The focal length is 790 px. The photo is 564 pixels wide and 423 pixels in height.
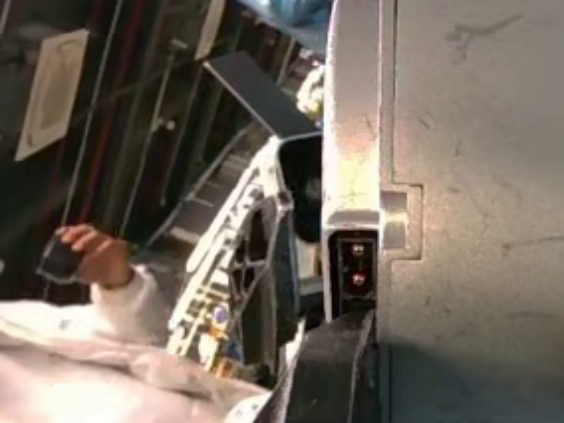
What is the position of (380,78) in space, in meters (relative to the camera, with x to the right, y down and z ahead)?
(0.011, -0.015, 0.089)

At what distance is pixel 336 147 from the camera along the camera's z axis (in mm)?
98

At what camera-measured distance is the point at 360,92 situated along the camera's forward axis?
9.9 centimetres

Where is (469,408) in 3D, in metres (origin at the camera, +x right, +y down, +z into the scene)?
(0.022, 0.023, 0.090)

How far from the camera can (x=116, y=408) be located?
3.501 ft

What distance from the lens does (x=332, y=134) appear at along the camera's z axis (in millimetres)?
99

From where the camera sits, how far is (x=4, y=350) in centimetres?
110.1

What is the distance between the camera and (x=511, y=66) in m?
0.09

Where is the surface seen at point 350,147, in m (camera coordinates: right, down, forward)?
(0.009, -0.008, 0.097)

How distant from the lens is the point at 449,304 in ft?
0.28

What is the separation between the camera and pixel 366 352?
83 mm

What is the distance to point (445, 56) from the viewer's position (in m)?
0.09
